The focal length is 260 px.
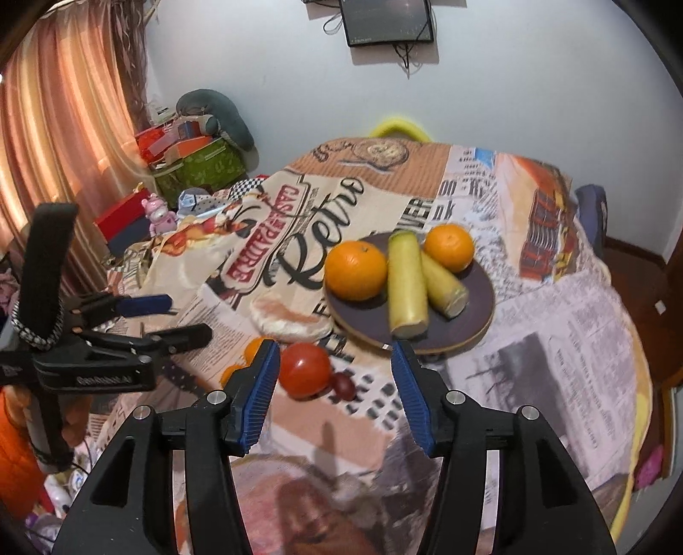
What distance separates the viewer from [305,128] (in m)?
1.288

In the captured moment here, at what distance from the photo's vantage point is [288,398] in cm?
22.0

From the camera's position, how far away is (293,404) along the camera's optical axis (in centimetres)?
21.4

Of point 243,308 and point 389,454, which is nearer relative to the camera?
point 389,454

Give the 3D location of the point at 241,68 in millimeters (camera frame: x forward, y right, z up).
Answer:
(1085, -532, 1236)

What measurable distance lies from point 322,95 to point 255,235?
1147 millimetres

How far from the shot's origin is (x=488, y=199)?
1.262 feet

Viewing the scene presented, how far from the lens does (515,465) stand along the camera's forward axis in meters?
0.047

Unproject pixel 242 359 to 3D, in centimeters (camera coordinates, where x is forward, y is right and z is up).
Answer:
(25.7, -9.6, -8.0)

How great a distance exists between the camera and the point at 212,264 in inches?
14.69

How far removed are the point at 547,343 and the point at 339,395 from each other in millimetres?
221

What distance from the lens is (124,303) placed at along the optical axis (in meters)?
0.176

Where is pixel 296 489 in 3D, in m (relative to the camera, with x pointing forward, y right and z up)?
(0.151, -0.028, -0.153)

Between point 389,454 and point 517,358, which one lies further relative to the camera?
point 517,358

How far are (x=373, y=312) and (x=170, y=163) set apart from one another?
1.518m

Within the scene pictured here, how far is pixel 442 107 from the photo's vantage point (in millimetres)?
968

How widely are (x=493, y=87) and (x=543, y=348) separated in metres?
1.223

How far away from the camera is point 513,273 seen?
0.281 metres

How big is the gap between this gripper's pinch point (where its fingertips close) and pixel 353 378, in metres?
0.111

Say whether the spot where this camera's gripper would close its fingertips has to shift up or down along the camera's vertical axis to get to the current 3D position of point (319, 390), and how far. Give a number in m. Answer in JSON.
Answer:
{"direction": "down", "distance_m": 0.054}

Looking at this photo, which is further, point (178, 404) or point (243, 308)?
point (243, 308)

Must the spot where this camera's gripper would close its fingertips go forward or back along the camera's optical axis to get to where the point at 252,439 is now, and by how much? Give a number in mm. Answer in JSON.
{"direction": "back", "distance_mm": 61}

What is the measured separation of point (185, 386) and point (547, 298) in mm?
422

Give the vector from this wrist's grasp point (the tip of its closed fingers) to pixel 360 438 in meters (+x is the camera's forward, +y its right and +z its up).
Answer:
(0.053, 0.020, -0.086)

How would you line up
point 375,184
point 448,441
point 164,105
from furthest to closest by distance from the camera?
point 164,105, point 375,184, point 448,441

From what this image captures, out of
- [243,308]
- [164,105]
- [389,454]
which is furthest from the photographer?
[164,105]

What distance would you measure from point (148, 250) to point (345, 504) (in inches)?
27.34
